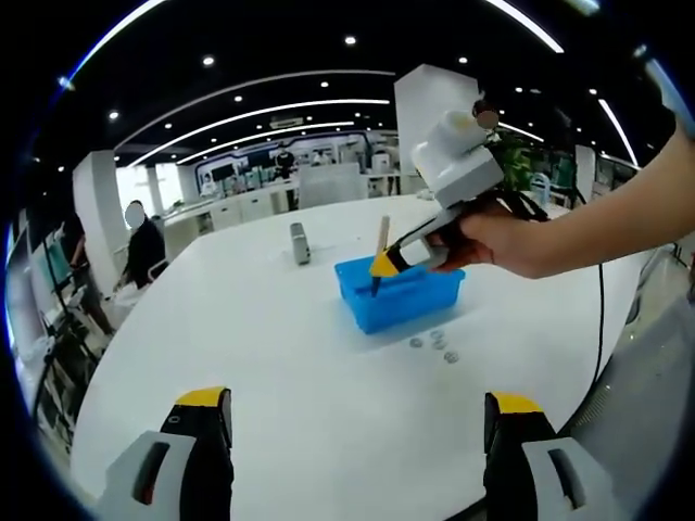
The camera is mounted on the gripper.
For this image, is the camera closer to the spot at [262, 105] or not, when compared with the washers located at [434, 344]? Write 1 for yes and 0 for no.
0

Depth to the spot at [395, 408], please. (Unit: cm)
20 centimeters

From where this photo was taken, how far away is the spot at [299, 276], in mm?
451 millimeters

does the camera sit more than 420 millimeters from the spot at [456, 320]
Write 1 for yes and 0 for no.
0

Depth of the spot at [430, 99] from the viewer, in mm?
2466 millimeters

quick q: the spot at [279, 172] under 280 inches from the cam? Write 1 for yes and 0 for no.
1

